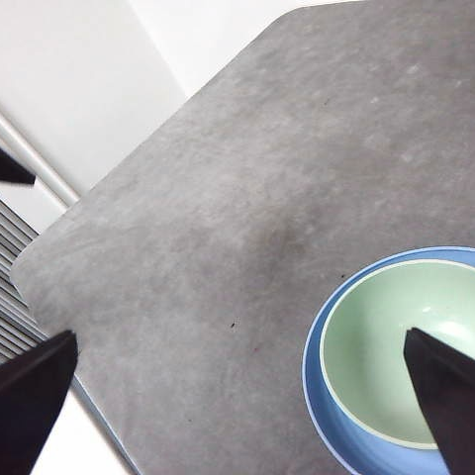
- A crop window starts centred on the image; to bring it closer to the plate at pixel 363,452, should it slide right or left?
- right
- Which image half, left or right, should the arm drop a lid in so it is on the other side from the part of the bowl at pixel 448,299?
- left
